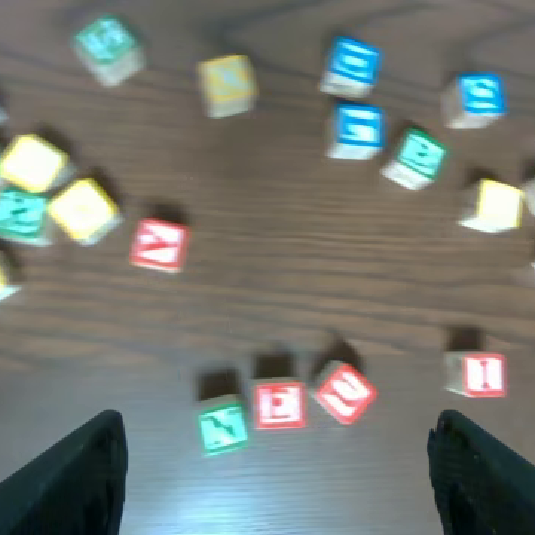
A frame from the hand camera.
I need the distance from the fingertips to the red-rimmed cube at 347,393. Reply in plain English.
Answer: I'd put it at 9.5 inches.
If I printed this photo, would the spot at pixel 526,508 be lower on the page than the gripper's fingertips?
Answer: Yes.
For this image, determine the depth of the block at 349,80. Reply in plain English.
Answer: It's about 13.8 inches away.
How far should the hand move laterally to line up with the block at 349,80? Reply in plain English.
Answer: 2.1 inches to the right or so.
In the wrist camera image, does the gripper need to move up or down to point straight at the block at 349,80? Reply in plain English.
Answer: That's a move up.
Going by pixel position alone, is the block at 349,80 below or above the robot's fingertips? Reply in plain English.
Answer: The block at 349,80 appears above the robot's fingertips in the picture.
